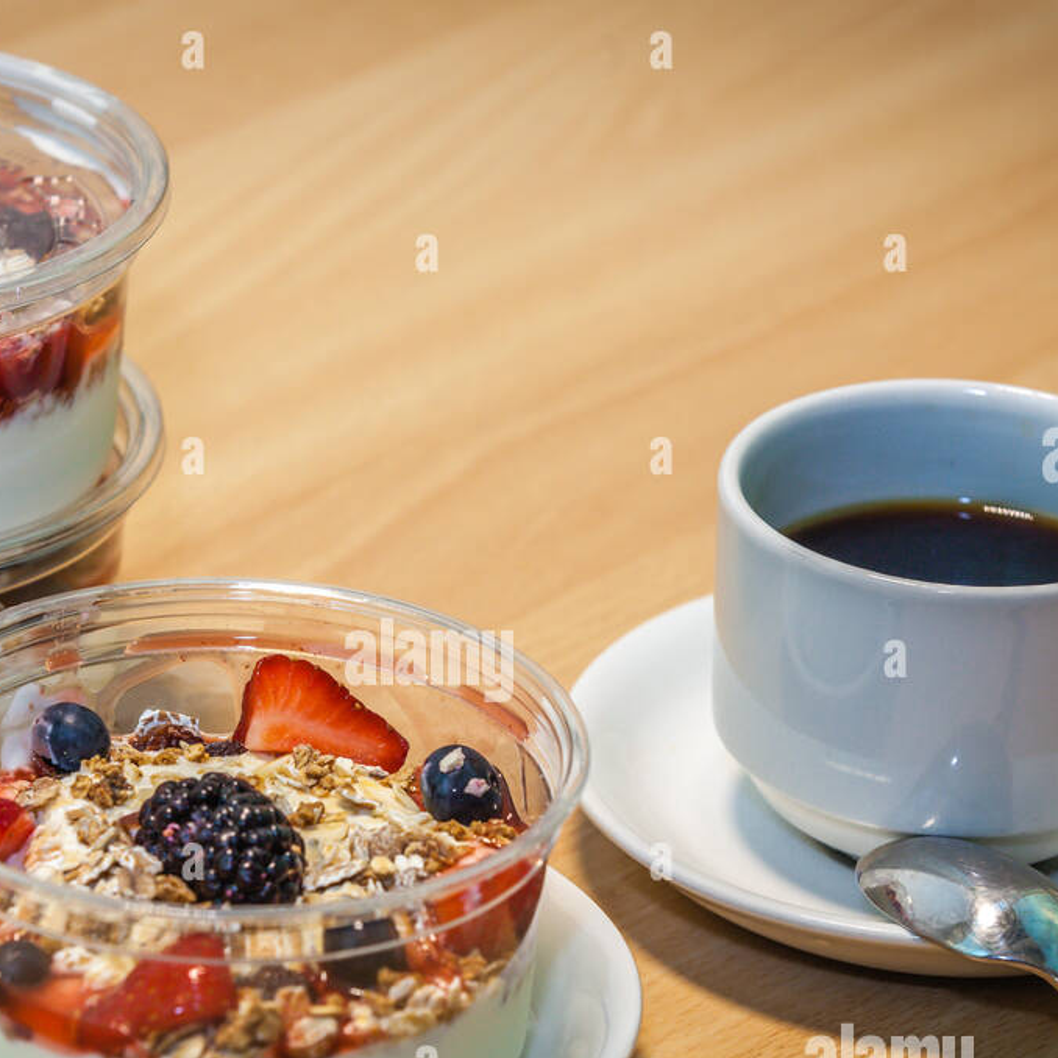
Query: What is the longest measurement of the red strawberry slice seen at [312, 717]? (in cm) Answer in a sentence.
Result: Physically, the red strawberry slice seen at [312, 717] is about 3.1 centimetres in length.
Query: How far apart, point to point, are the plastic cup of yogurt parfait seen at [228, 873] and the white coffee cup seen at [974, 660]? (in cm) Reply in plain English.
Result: Straight-line distance, the plastic cup of yogurt parfait seen at [228, 873] to the white coffee cup seen at [974, 660]: 13.9 centimetres.
